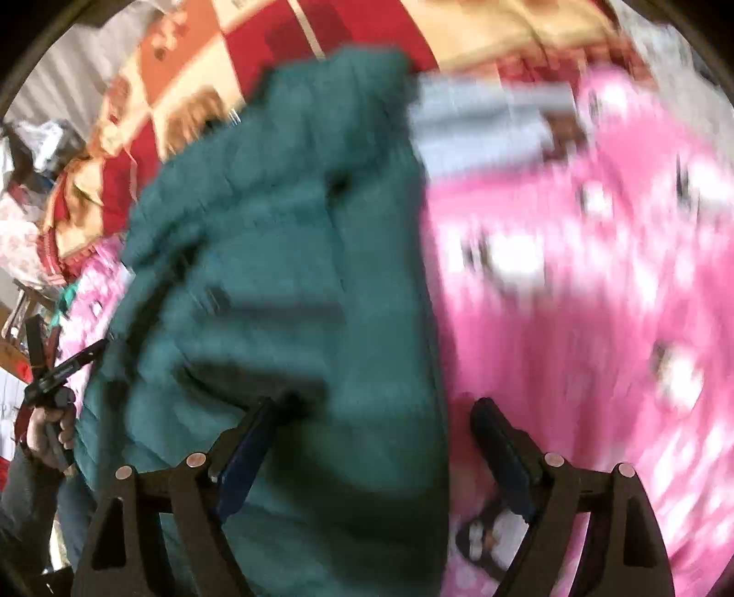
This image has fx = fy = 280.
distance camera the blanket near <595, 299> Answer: About 0.108 m
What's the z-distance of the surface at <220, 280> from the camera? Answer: About 0.162 m
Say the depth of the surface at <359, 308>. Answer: About 0.116 m
